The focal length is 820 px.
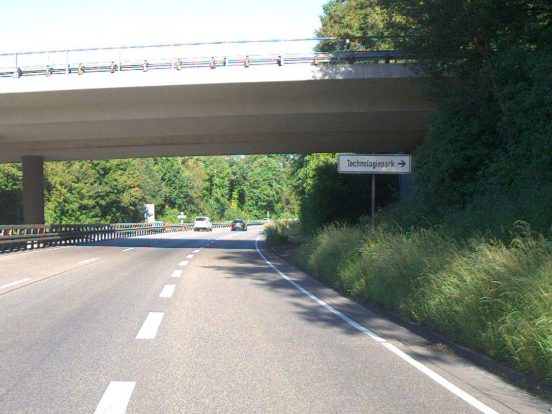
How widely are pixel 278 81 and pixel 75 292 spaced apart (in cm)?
1624

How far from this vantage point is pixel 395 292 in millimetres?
14392

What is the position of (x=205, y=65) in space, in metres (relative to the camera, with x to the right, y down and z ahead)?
(-2.80, -5.34, 32.46)

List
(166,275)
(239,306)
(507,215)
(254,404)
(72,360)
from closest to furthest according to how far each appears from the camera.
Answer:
(254,404), (72,360), (239,306), (507,215), (166,275)

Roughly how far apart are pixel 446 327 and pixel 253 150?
35035mm

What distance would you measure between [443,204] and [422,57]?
4167mm

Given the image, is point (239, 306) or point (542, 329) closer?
point (542, 329)

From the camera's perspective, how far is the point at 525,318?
28.2 ft

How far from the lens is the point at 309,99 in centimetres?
3340

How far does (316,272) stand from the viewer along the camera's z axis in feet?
77.4

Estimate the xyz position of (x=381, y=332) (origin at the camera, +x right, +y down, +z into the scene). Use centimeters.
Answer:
(149, 171, 1187)

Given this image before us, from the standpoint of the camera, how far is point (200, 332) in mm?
11364

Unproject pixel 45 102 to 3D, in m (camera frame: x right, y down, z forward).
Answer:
(-9.50, -4.12, 33.34)

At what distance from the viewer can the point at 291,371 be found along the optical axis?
8554 mm

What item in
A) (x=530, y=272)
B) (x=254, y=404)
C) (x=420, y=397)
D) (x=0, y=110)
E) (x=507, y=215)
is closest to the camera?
(x=254, y=404)

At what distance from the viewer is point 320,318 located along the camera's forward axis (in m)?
13.4

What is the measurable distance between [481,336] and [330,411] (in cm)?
385

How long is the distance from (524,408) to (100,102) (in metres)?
28.4

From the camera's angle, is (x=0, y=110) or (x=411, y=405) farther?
(x=0, y=110)

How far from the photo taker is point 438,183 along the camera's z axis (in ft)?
81.0

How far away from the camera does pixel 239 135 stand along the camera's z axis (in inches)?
1692

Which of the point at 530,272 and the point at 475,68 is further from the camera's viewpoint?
the point at 475,68

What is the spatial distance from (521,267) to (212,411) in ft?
15.4
